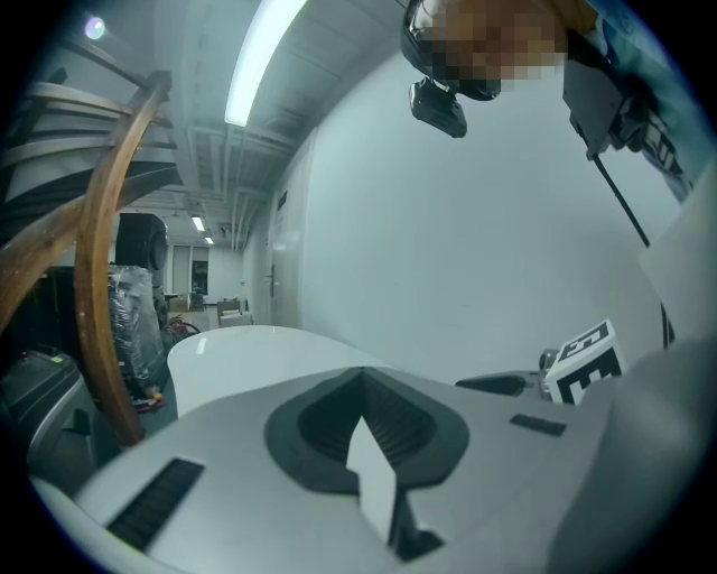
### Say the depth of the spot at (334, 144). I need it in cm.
72.3cm

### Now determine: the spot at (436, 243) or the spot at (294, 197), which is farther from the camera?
the spot at (294, 197)

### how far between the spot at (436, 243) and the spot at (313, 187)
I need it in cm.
83.5cm

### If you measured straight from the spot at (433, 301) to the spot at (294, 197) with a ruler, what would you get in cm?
124.1cm

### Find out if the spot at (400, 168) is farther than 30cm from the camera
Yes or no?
yes

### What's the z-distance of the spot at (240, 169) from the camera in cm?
147.7cm

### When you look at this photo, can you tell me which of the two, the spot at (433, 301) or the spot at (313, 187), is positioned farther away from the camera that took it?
the spot at (313, 187)

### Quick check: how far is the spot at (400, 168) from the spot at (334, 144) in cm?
54.8cm

